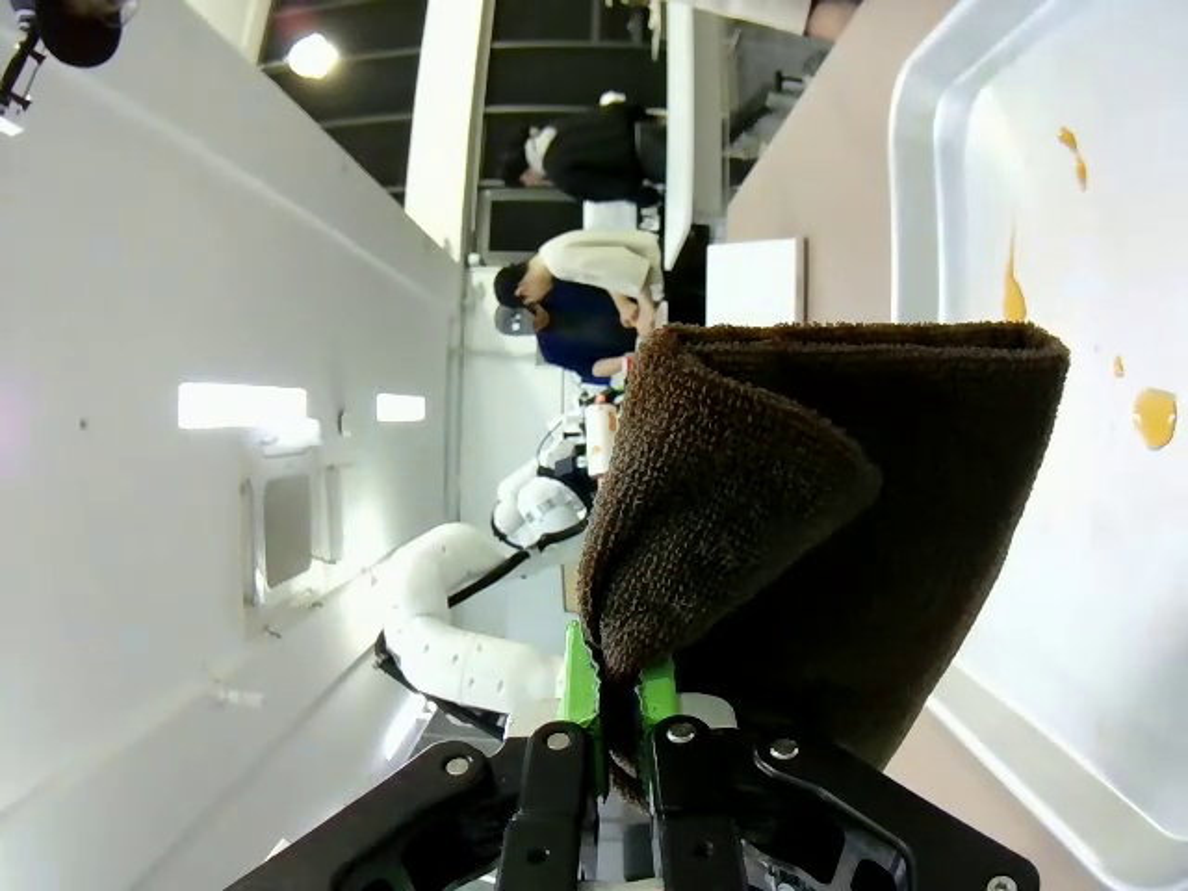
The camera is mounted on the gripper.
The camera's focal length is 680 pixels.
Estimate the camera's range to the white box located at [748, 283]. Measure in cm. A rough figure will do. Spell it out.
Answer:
Sixty-eight centimetres
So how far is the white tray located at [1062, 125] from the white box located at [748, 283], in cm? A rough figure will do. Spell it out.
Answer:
Forty-seven centimetres
